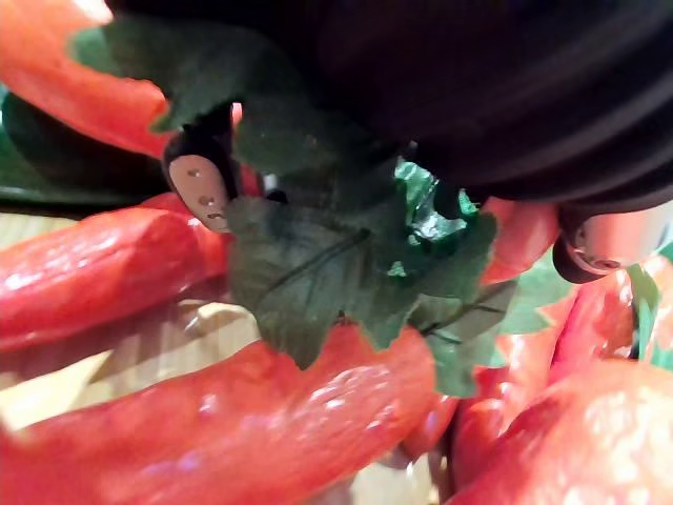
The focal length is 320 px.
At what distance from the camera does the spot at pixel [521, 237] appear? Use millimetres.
About 95 mm
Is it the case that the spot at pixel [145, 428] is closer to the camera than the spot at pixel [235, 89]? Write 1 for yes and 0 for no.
0
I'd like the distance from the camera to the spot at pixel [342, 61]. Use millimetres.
About 55 mm
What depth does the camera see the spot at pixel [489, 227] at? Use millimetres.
About 93 mm
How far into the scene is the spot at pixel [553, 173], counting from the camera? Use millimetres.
About 64 mm
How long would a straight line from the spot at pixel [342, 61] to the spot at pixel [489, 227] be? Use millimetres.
About 62 mm
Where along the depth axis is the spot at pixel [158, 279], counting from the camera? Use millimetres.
About 164 mm
